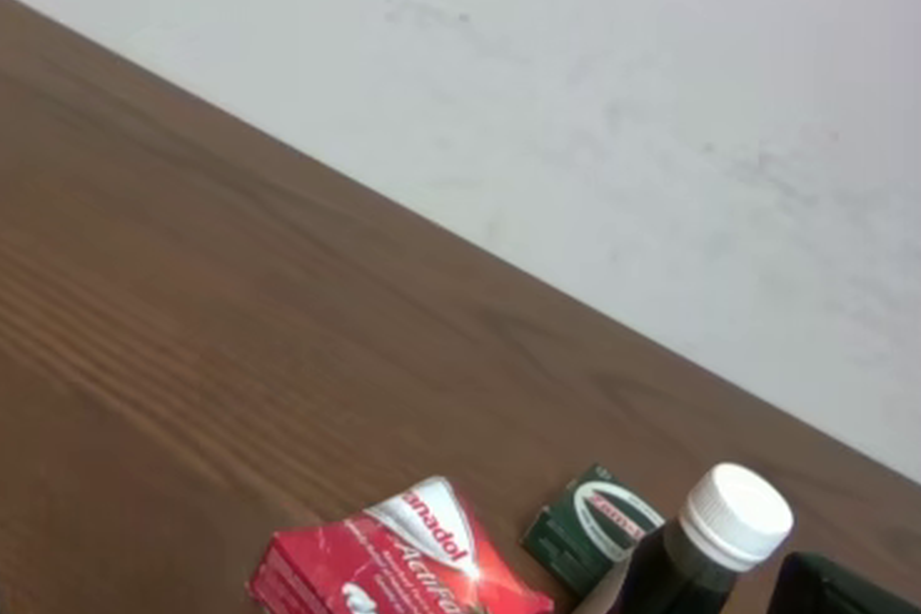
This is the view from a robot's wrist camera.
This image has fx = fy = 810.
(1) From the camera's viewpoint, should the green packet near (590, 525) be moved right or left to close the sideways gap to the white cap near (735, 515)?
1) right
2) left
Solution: 1
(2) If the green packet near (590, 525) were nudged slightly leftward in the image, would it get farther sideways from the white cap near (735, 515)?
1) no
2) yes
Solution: 2
